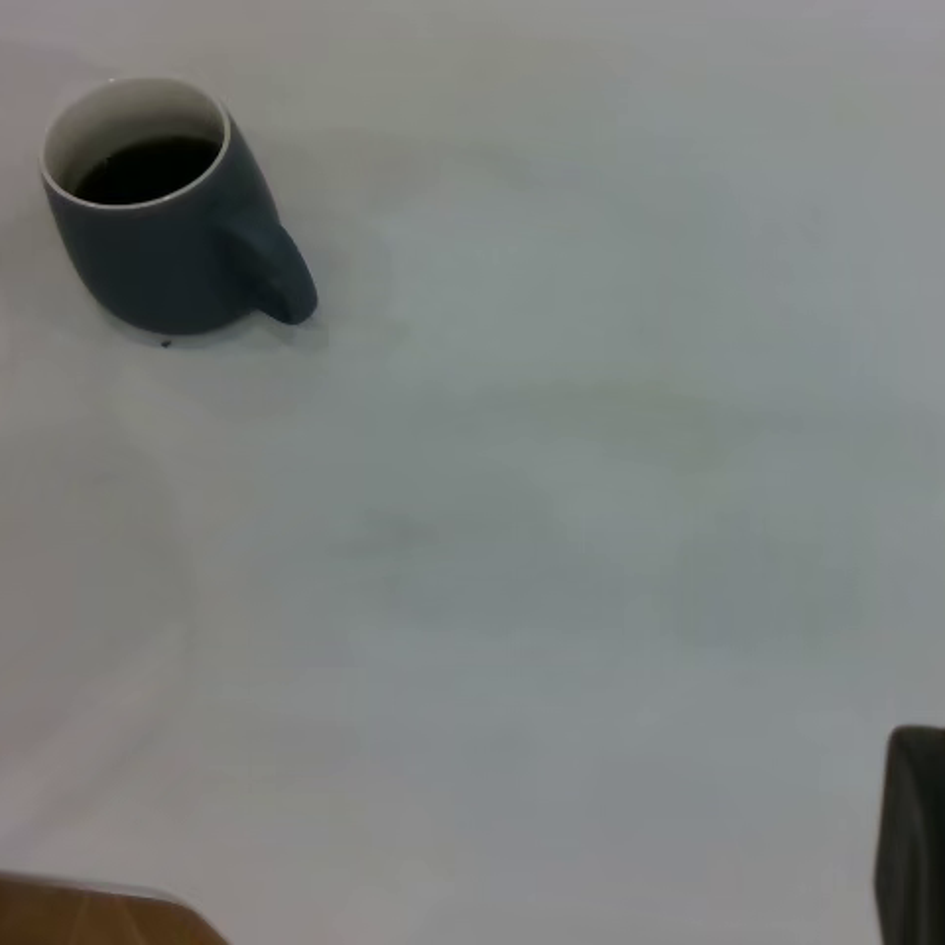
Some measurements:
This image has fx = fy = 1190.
(1) camera to the grey cup distance pls
A. 21 in B. 42 in
Solution: A
(2) What's the grey cup's width?
A. 4 in B. 2 in C. 8 in
Solution: A
